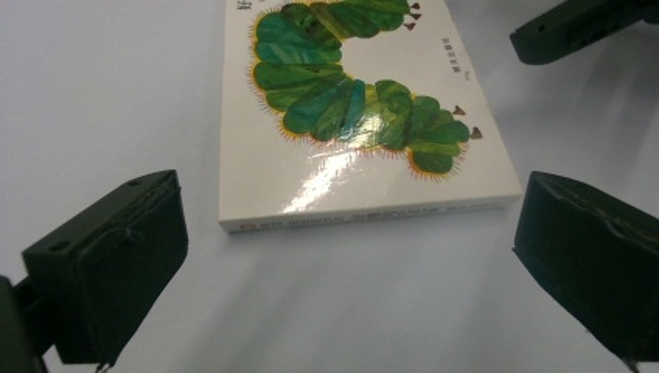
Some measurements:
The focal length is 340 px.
How far back from the lens is pixel column 48, row 299? Answer in a sentence.
Relative to the camera, pixel column 48, row 299 sits at a depth of 5.4 cm.
Tell me the distance from the viewpoint to pixel column 75, row 149. Answer in a sentence.
Seen from the camera, pixel column 75, row 149 lies at a depth of 16.1 cm.
Between pixel column 75, row 149 and pixel column 129, row 226, how far is it? Answer in a sentence.
The distance of pixel column 129, row 226 from pixel column 75, row 149 is about 13.1 cm.
Work out how far pixel column 240, row 191 is from the camera's viewpoint. Answer in a sentence.
From the lens, pixel column 240, row 191 is about 14.0 cm away.
Where along the depth axis is pixel column 530, row 341, counting from the camera? Answer in a sentence.
From the lens, pixel column 530, row 341 is about 13.3 cm away.
the depth at pixel column 221, row 331? Answer in a sentence.
The depth at pixel column 221, row 331 is 13.0 cm.
